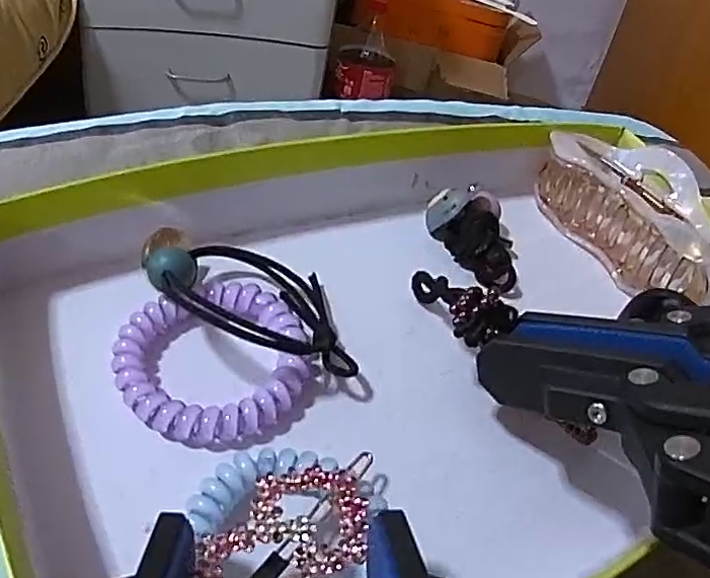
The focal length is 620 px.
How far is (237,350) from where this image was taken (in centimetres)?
17.3

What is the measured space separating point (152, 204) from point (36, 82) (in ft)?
3.196

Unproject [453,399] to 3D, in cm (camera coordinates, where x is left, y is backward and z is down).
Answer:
(-2.9, -17.8, 3.1)

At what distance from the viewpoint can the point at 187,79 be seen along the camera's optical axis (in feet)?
3.050

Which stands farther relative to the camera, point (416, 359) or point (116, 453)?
point (416, 359)

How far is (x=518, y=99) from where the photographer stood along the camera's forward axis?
1.428 meters

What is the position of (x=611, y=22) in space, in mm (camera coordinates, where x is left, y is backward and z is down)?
(-606, -1277, -629)

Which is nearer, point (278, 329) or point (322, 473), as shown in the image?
point (322, 473)

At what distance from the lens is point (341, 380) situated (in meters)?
0.173

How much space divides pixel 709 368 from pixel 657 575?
0.066 m

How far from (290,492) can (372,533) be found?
0.091 feet

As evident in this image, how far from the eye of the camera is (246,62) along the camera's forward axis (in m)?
0.912

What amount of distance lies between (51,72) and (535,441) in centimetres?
104.3

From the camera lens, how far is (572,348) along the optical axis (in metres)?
0.142

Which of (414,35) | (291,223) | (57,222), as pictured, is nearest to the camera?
(57,222)

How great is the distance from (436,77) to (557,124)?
2.990ft

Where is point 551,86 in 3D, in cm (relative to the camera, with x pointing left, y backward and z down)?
(-47.9, -140.2, -49.3)

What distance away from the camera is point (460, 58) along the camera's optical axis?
43.96 inches

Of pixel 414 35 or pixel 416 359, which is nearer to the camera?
pixel 416 359

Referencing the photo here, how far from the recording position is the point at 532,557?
5.77 inches

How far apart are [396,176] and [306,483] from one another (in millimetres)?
127

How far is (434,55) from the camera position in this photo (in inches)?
43.36

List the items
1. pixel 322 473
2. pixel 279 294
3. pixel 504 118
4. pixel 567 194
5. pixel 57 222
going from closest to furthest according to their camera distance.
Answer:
pixel 322 473, pixel 57 222, pixel 279 294, pixel 567 194, pixel 504 118
